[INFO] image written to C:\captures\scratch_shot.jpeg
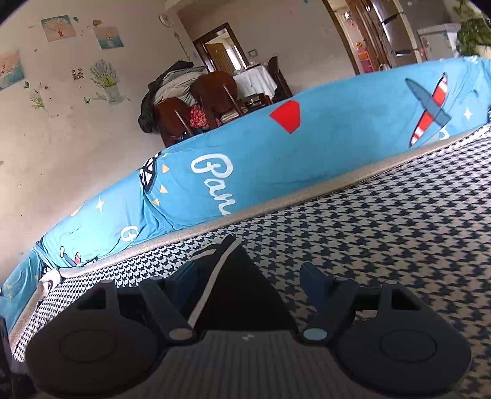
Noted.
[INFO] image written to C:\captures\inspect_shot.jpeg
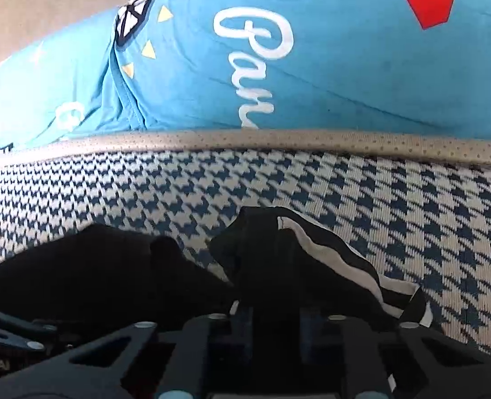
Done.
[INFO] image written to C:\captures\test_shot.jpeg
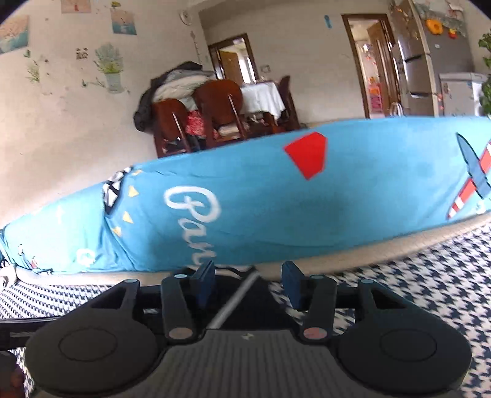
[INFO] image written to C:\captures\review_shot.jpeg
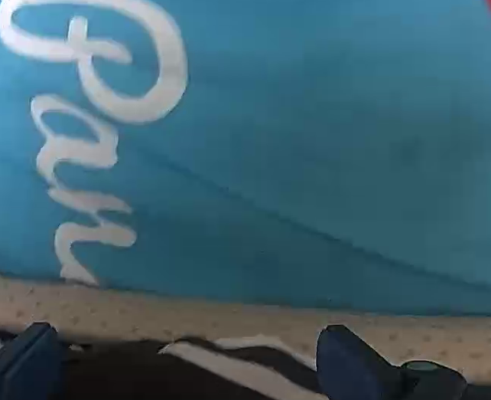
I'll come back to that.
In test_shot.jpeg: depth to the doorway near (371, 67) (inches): 132.1
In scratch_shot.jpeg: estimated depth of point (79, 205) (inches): 46.0
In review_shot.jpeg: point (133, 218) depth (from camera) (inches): 9.3
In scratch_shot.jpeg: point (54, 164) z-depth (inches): 40.3
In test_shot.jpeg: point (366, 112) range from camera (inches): 130.5
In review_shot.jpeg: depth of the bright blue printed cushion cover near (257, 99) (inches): 8.5
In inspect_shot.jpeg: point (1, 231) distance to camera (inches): 12.9
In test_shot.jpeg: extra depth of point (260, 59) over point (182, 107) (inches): 72.1
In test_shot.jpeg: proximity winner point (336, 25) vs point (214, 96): point (214, 96)
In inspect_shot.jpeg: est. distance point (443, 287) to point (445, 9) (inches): 10.0
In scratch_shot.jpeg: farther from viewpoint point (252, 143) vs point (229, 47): point (229, 47)
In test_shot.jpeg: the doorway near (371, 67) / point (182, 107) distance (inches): 159.1
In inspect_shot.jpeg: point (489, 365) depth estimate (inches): 2.1
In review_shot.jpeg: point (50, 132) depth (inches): 9.1
